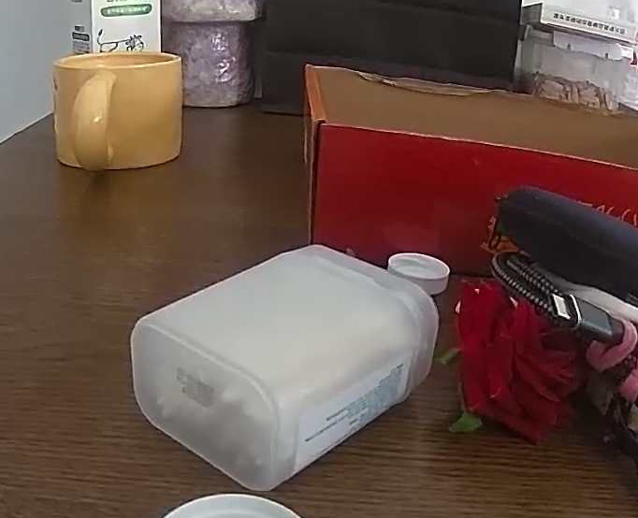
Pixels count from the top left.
From where this photo was taken, how far away is the red rose located at <510, 356> in centimeters?
=> 22.1
The translucent plastic container located at <287, 366> closer than 10 cm to the lens? Write 1 for yes and 0 for no.
=> 0
The spot at <190, 34> is how far from the camera in centimeters?
=> 68.2
In this picture, how far from the camera is the yellow mug located at <118, 108> in centimeters?
=> 45.7
Which is nearer to the camera, would you say: the spot at <349, 107> or the spot at <561, 201>?
=> spot at <561, 201>
Tell me how far into the scene the spot at <495, 182> sits, measured from the camera. Measure in centimeters.
=> 32.9
i need the depth for the spot at <380, 313>
Measure in centimeters.
=> 21.8
Estimate depth: the spot at <489, 159>. Measure in centimeters.
=> 32.4
